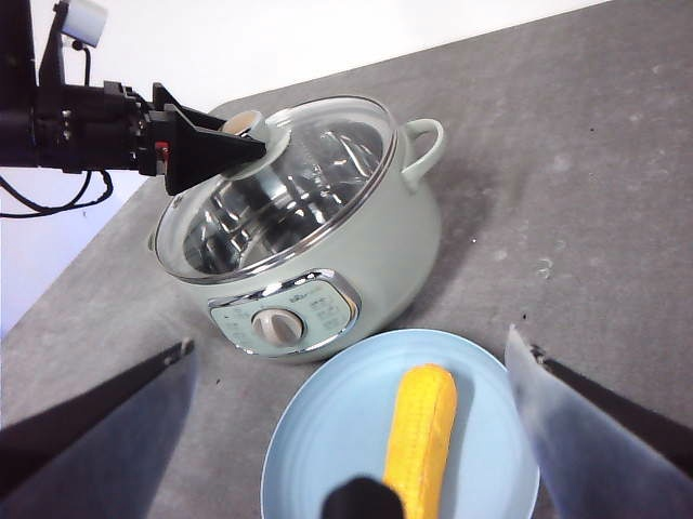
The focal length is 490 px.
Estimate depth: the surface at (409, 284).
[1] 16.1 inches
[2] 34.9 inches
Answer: 1
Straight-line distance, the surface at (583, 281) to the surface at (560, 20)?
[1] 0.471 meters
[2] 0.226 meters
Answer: 1
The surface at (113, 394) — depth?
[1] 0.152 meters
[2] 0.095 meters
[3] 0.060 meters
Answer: 2
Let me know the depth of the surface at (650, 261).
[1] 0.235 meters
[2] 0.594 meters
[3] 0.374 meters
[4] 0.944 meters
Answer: 3
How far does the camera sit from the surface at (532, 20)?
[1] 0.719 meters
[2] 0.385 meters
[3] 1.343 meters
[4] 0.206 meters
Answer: 1
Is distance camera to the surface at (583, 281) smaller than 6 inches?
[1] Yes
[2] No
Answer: 2
